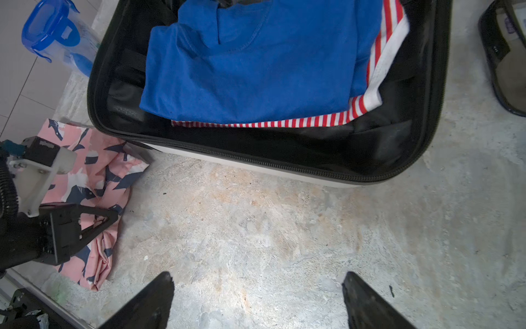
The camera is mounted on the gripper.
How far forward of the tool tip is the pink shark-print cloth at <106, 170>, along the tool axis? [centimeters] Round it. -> Approx. 25 cm.
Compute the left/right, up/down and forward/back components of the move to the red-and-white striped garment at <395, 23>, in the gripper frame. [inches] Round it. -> It's 6 in to the right, 5 in up and 7 in forward in the gripper's frame.
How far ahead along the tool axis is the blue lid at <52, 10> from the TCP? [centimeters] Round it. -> 28 cm.
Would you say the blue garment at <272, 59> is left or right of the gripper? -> For the blue garment at <272, 59>, it's right.
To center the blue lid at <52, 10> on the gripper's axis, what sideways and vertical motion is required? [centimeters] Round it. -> To center the blue lid at <52, 10> on the tool axis, the gripper moves 28 cm to the left and 17 cm up.
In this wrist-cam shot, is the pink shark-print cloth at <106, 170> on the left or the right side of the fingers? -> Easy: left.
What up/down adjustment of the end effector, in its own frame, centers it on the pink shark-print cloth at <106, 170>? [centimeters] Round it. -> The up/down move of the end effector in its own frame that lines it up with the pink shark-print cloth at <106, 170> is 6 cm down.
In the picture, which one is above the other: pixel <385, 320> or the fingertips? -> In the picture, the fingertips are above pixel <385, 320>.
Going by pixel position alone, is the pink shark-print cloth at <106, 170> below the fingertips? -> No.
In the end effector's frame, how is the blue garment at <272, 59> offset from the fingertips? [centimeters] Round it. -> In the gripper's frame, the offset from the fingertips to the blue garment at <272, 59> is 3 cm to the right, 11 cm up and 21 cm forward.
